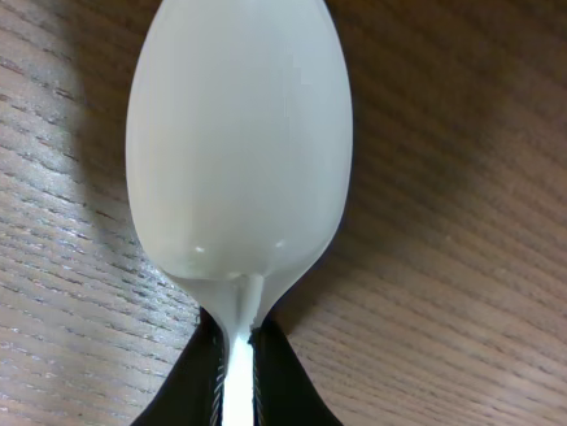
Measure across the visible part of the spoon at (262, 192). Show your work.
Physical size ≈ 3.8 cm
Edge pixels: (129, 192), (345, 192)
Size in pixels = 345 - 129 = 216 px
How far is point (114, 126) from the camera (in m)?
0.068
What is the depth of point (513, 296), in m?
0.090
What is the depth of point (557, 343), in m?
0.099
